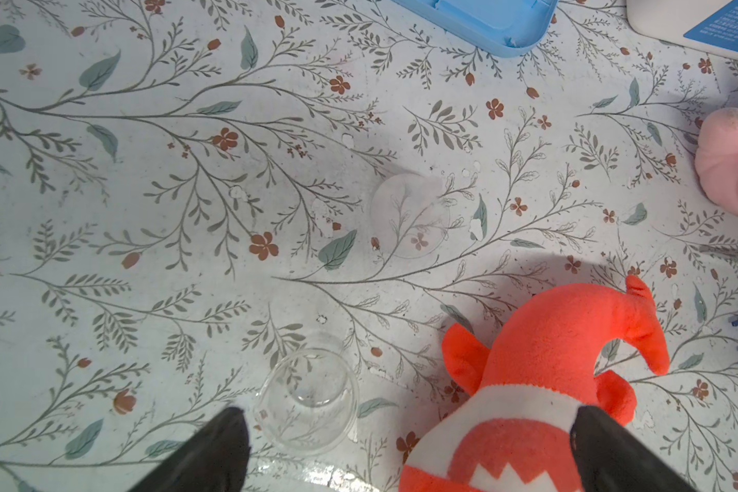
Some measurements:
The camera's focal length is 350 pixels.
To bring the orange plush fish at (491, 484) into line with the stationary gripper, toward which side of the picture should it be moved?

left

If we drive the gripper forward 5 centimeters, do the fingertips stop short of the point where they'd be even with the orange plush fish at (491, 484)? (Y/N)

N

